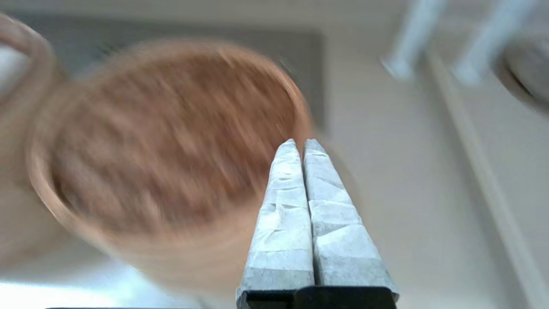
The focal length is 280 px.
> Say which is nearer to the lens: the spot at pixel (115, 279) or the spot at pixel (310, 98).
spot at pixel (115, 279)
> Depth estimate for the spot at pixel (295, 44), please. (in centimetres) Digits only.
62.3
> From the camera's point of view, which is nearer: the spot at pixel (507, 159) or the spot at pixel (17, 178)?
spot at pixel (17, 178)
